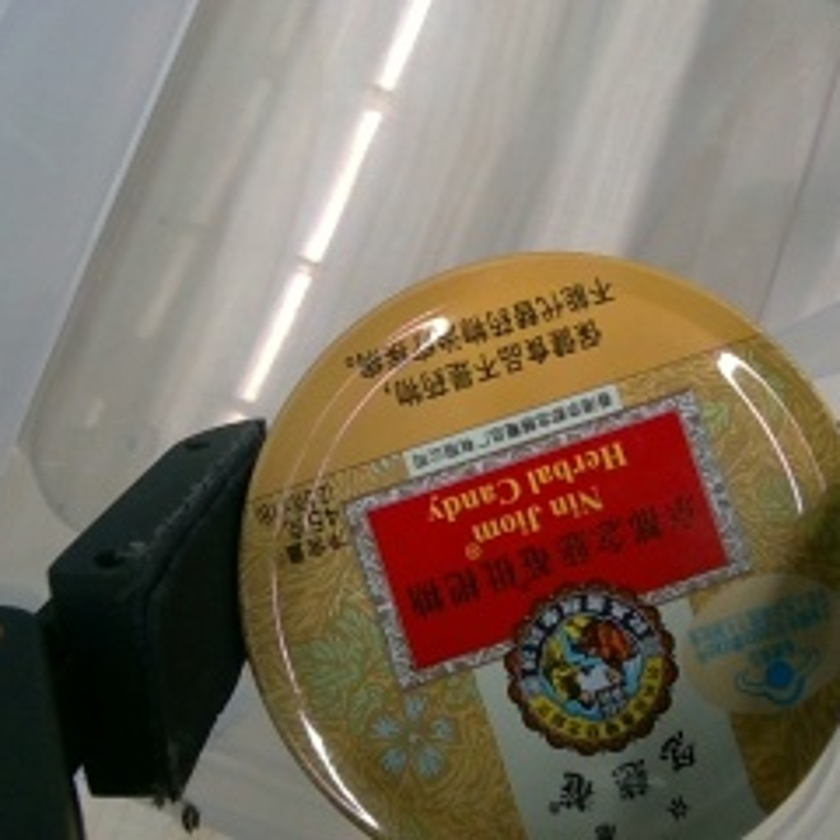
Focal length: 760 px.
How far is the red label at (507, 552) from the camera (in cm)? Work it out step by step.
Actual span ~ 3.4 cm
Edges: (393, 591), (702, 488)
Span in the image = sqrt((702 - 393)**2 + (591 - 488)**2) = 326 px
Depth = focal length * actual span / span in the image = 760 * 3.4 / 326 = 7.9 cm
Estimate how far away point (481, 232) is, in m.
0.211
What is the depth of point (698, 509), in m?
0.080
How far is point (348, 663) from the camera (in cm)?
7.8
